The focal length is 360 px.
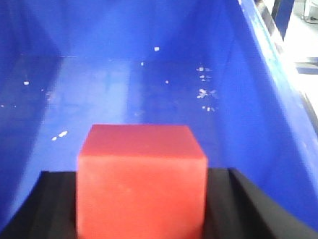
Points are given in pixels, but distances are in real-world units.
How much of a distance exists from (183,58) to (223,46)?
0.400ft

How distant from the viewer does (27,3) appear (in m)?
0.528

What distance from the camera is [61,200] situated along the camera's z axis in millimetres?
96

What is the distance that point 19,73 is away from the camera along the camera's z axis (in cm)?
55.0

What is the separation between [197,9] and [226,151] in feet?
0.747

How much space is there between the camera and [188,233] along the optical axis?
0.332ft

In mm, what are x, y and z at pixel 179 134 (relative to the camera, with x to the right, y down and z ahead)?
(7, 5, 118)

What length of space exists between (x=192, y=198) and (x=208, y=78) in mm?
490

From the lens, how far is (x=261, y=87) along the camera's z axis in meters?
0.334

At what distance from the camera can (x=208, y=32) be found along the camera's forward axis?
0.561 metres

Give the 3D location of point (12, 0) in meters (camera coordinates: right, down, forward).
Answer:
(-0.220, -0.179, 0.522)

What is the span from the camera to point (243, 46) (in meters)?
0.397

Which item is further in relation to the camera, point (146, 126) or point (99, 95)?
point (99, 95)

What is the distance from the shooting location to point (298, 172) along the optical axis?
25.6 cm

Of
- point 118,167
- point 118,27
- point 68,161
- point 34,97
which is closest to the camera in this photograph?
point 118,167

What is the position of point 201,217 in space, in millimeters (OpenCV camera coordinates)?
(11, 26, 100)

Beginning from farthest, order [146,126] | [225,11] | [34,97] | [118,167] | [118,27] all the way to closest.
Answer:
[118,27] > [34,97] > [225,11] > [146,126] > [118,167]

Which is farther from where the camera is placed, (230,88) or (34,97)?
(34,97)

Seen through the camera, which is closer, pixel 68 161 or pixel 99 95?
pixel 68 161

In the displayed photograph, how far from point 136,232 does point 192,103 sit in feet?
1.441

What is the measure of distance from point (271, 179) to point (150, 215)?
0.227 metres

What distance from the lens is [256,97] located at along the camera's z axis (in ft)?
1.141
